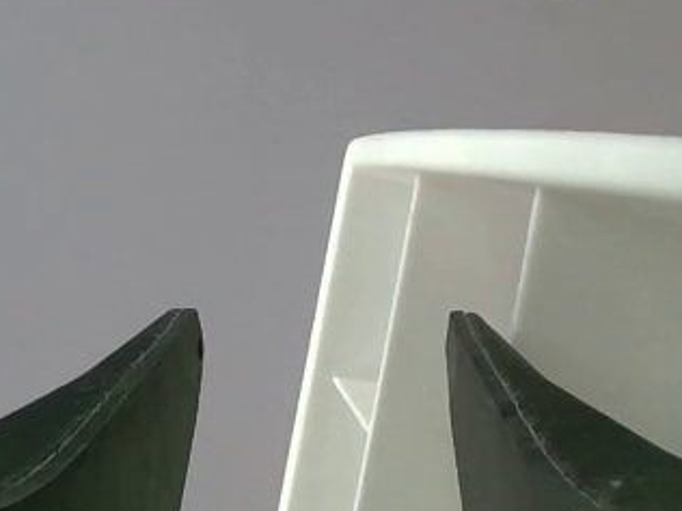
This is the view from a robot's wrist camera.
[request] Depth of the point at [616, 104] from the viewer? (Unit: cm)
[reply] 39.5 centimeters.
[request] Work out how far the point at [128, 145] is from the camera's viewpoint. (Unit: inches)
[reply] 14.1 inches.
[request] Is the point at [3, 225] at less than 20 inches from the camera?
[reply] Yes.
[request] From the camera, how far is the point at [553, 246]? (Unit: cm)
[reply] 15.2 centimeters.
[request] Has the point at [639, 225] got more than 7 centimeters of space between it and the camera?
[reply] Yes.
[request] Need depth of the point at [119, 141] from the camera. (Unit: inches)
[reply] 14.1 inches.
